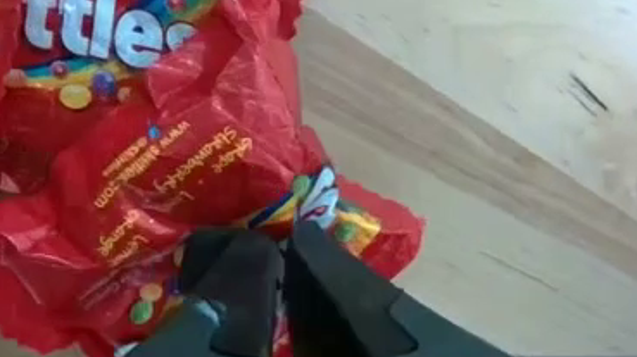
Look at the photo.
### Compute the depth of the red packet at x=178, y=168 in camera coordinates.
0.097 m.

### Is point x=180, y=140 or point x=594, y=321 the nearer one?
Point x=180, y=140.

### How far away from the viewer does point x=611, y=73 sit?
0.141 m.

### I want to know how far point x=537, y=130 is from the camera.
0.138 m.

### Can you estimate how far point x=594, y=321 is from the red packet at x=178, y=168?
0.112 m.

### depth from camera for point x=239, y=299
0.072 m.

